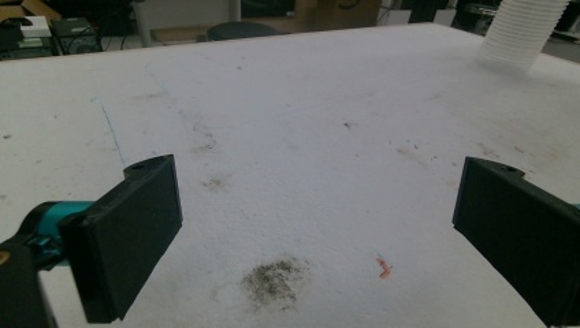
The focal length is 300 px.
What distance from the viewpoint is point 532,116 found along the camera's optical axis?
308 millimetres

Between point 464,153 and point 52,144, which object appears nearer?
point 52,144

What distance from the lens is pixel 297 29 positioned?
2.351 meters

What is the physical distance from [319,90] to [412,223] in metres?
0.184

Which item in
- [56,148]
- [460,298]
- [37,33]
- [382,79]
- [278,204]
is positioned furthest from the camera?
[37,33]

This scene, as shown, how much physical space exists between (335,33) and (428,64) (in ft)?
0.581

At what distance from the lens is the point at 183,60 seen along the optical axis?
1.144 feet

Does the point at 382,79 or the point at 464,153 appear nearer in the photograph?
the point at 464,153

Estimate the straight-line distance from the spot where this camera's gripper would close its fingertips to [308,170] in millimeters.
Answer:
91

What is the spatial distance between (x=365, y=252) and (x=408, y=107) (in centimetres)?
19.5

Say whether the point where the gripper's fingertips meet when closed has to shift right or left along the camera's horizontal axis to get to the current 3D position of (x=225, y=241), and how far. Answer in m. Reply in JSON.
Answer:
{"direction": "left", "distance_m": 0.043}

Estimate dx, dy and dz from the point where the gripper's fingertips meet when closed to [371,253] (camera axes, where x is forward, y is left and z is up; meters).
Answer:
(0.040, -0.032, -0.040)

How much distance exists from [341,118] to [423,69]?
213mm

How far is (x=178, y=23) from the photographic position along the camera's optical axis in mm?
1825

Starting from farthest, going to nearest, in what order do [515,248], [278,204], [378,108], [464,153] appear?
[378,108]
[464,153]
[278,204]
[515,248]

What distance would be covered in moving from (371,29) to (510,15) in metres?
0.242

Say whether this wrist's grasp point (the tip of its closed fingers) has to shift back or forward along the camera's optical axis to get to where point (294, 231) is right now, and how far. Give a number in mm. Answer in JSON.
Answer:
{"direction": "forward", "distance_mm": 47}

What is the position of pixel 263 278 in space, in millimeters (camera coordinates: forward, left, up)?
(136, 12, -53)

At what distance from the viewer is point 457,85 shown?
36.2cm

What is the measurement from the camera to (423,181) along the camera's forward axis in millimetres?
204

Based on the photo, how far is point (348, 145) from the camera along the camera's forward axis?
0.231 m

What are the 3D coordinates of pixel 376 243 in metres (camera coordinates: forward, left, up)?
(0.157, -0.047, -0.043)

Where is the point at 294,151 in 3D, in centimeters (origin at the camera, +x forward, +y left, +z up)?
(21.9, -0.5, 0.9)

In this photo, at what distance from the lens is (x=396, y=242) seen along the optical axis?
0.522 feet

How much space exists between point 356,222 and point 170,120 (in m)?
0.166

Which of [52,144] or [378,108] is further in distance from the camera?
[378,108]

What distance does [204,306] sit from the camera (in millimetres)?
123
